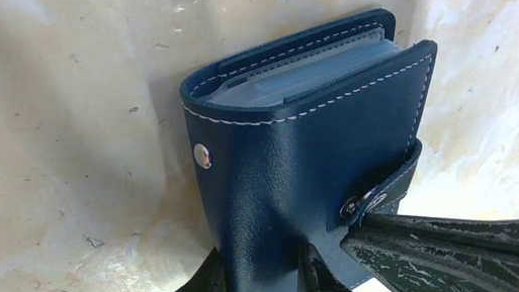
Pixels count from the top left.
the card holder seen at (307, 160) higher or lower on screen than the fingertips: higher
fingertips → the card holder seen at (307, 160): 4.7 cm
